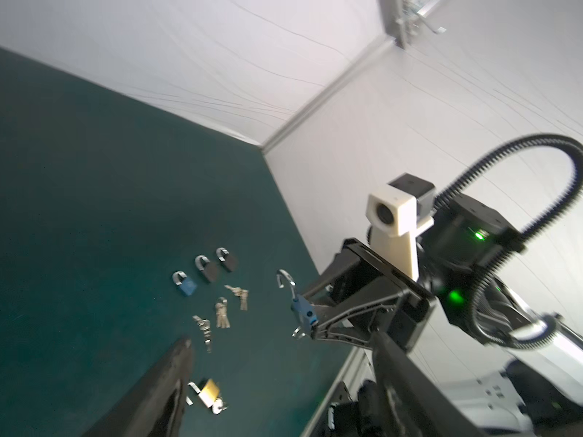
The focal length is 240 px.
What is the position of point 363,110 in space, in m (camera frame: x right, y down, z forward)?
(0.235, -0.333, 0.805)

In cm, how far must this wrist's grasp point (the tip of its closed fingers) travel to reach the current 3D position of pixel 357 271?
16.5

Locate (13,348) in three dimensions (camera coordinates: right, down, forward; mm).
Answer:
(-275, 121, 234)

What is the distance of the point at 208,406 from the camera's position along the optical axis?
0.354 meters

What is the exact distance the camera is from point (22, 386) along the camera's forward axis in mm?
229

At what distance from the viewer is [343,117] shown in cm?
83.8

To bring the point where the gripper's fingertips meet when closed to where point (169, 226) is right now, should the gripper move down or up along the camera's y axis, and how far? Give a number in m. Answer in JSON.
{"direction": "up", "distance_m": 0.035}

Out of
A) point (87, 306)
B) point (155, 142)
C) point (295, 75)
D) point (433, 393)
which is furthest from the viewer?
point (295, 75)

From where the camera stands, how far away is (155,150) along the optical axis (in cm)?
50.1

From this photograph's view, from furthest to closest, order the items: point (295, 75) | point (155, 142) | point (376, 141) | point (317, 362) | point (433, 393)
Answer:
1. point (376, 141)
2. point (295, 75)
3. point (317, 362)
4. point (155, 142)
5. point (433, 393)

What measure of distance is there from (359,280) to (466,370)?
2.229 feet

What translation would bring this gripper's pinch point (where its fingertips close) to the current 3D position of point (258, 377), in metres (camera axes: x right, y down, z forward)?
(-0.056, 0.220, 0.353)

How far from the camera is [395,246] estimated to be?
22.7 cm

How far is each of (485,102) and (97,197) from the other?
35.36 inches

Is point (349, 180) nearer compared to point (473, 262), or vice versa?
point (473, 262)

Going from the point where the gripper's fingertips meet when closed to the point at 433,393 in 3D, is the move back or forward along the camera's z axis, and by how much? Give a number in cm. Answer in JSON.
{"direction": "back", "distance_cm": 2.8}

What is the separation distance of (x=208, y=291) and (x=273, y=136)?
657mm

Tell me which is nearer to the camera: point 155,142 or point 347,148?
point 155,142

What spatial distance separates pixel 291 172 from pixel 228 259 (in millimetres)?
510

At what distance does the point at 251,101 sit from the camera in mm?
719

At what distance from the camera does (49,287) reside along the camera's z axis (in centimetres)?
27.4

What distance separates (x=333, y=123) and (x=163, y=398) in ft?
2.887

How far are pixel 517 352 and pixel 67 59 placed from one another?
771 mm

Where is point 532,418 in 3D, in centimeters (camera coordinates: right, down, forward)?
(35.2, 27.3, 38.6)

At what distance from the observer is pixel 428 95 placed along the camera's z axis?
0.718 metres

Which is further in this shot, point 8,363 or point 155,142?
point 155,142

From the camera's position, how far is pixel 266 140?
37.60 inches
